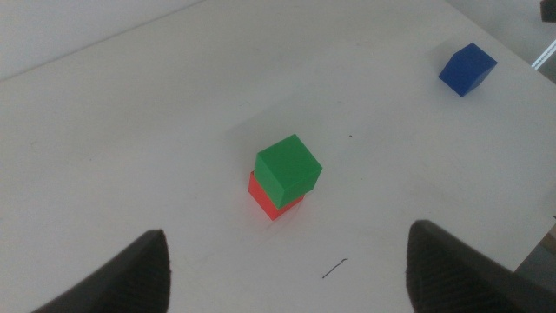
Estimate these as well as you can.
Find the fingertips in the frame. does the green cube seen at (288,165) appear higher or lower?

higher

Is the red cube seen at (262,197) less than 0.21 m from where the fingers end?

no

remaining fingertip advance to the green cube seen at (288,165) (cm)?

28.4 cm

